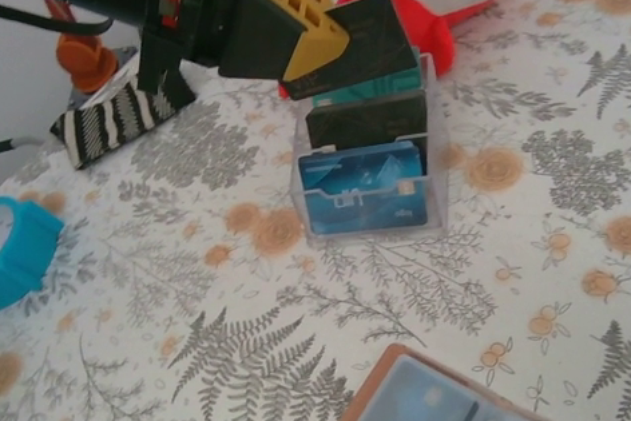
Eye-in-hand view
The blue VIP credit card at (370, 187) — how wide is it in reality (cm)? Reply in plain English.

5.9 cm, roughly.

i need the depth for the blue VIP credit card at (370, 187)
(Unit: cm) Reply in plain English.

37.0 cm.

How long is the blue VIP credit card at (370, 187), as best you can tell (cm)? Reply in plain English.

8.5 cm or so.

